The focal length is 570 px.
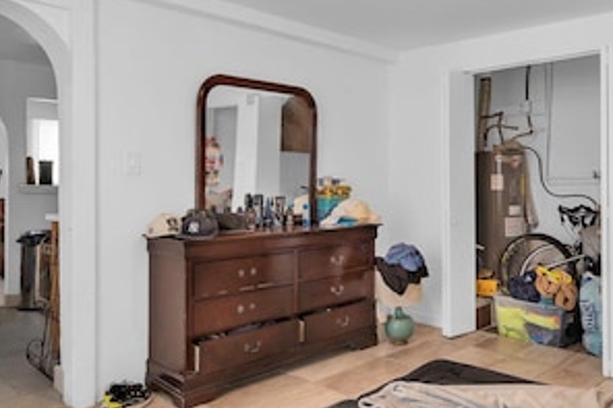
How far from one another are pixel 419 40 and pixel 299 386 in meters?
2.79

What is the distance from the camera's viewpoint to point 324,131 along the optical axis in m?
4.44

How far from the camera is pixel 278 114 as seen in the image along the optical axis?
4.14m

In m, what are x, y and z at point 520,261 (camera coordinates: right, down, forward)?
(1.98, 0.53, 5.10)

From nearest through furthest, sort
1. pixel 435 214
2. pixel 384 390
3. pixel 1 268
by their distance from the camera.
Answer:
pixel 384 390, pixel 435 214, pixel 1 268

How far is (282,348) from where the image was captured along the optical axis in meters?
3.64

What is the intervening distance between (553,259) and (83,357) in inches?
147

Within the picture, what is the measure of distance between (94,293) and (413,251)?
2206 millimetres

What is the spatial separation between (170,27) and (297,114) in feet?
3.66

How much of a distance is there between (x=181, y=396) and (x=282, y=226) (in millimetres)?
1320

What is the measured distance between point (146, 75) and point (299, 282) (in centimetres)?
158

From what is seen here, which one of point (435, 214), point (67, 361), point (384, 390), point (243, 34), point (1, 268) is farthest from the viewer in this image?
point (1, 268)

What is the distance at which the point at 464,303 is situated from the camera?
450cm

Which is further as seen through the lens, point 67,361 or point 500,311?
point 500,311

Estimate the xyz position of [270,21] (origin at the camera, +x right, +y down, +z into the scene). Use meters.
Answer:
(-0.23, -1.25, 3.90)

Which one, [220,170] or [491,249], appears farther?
[491,249]

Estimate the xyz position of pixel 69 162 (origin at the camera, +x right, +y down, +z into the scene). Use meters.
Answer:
(-1.26, -0.23, 3.21)

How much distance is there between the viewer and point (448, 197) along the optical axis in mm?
4238

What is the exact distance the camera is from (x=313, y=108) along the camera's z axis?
171 inches

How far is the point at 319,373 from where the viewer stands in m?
3.67

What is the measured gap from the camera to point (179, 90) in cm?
358

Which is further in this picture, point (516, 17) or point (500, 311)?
point (500, 311)

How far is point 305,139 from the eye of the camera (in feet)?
14.1
